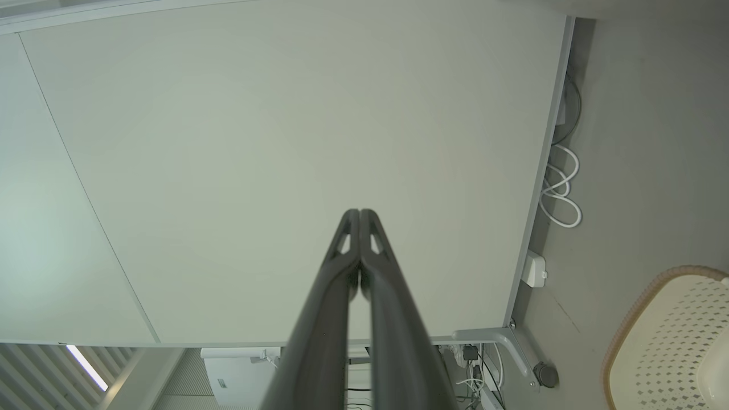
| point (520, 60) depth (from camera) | 56.5 centimeters. |
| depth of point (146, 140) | 62.9 centimeters. |
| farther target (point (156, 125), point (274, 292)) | Point (274, 292). |
